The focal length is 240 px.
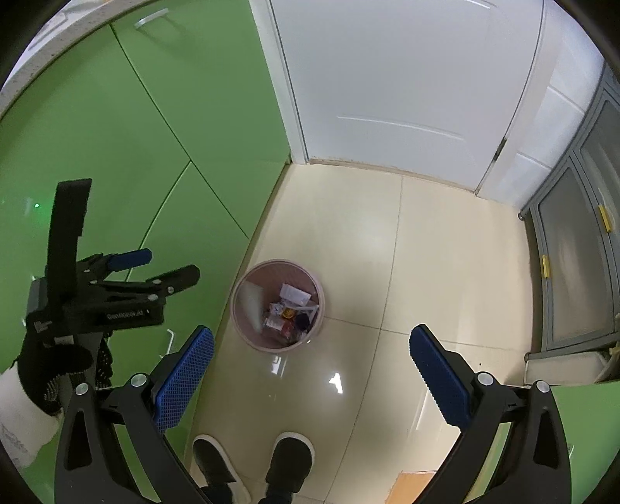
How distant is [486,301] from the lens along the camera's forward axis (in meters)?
0.620

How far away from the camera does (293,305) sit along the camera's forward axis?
644 millimetres

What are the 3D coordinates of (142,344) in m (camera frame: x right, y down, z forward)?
(-0.341, 0.163, 0.369)

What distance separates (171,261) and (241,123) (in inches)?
15.47

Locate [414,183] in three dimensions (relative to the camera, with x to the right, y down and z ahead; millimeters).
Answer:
(398, -310, 826)

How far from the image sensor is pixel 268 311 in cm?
64.9

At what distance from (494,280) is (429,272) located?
262 mm

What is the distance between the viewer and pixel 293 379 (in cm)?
61.6

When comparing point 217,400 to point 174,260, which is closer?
point 174,260

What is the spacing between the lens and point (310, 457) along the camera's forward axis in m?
0.487

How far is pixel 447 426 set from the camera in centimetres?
49.2

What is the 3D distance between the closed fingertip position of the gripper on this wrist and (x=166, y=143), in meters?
0.420

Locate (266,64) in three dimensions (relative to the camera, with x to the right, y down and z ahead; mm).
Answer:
(-136, -598, 525)

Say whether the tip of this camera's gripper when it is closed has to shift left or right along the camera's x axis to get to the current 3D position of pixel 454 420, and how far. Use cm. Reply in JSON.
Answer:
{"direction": "right", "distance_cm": 4.9}

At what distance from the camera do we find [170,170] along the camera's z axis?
36.7 cm

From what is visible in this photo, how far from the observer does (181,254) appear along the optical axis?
0.458 m

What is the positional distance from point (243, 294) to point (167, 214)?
0.858ft

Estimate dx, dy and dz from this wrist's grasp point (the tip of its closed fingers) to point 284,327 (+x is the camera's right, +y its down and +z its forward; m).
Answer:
(-0.074, 0.137, 0.492)

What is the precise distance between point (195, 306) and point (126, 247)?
0.865 ft

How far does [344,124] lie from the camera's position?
0.710 metres

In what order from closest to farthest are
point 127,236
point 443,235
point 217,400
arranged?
point 127,236 < point 217,400 < point 443,235

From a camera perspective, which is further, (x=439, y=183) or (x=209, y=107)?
(x=439, y=183)

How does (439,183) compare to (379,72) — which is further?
(439,183)

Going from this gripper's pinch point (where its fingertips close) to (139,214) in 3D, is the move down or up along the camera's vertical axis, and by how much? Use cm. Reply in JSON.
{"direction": "up", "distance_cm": 11.9}

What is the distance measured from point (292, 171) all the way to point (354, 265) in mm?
468

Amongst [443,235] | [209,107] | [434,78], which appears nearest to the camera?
[209,107]

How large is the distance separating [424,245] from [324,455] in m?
0.723
